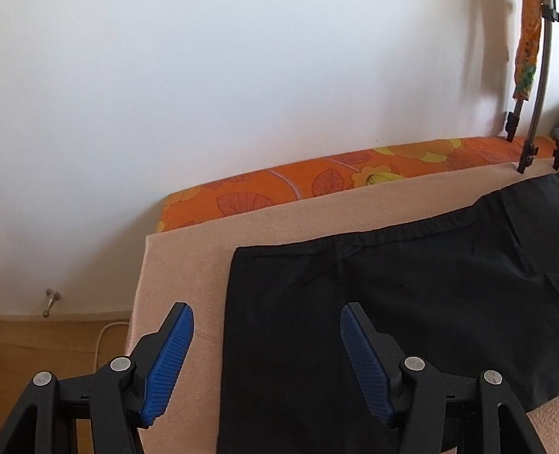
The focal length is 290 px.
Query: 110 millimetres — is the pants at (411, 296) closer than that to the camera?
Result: no
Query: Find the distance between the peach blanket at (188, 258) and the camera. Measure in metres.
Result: 0.312 metres
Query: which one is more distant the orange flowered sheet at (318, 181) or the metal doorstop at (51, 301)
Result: the metal doorstop
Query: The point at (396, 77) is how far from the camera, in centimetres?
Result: 32.0 centimetres
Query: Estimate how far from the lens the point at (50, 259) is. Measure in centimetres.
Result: 50.5 centimetres
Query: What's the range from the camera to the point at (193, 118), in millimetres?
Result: 342 millimetres
